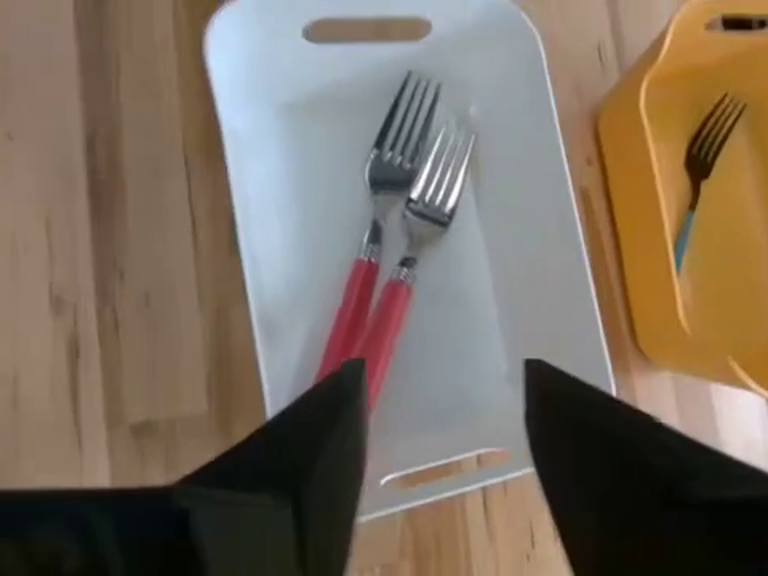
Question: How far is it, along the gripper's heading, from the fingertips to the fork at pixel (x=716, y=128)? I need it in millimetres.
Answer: 258

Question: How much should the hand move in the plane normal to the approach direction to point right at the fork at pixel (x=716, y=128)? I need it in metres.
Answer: 0.194 to the right, 0.036 up

